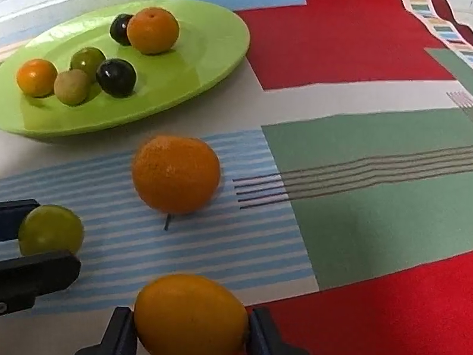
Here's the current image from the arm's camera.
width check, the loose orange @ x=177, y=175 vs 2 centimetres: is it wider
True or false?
True.
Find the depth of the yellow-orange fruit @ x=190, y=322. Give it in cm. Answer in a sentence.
The yellow-orange fruit @ x=190, y=322 has a depth from the camera of 10 centimetres.
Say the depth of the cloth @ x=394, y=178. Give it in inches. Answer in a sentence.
Along the camera's viewing axis, the cloth @ x=394, y=178 is 7 inches out.
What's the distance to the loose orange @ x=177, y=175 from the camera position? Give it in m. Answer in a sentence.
Seen from the camera, the loose orange @ x=177, y=175 lies at a depth of 0.15 metres.
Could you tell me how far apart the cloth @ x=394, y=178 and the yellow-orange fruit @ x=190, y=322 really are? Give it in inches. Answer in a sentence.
Going straight from the cloth @ x=394, y=178 to the yellow-orange fruit @ x=190, y=322 covers 6 inches.
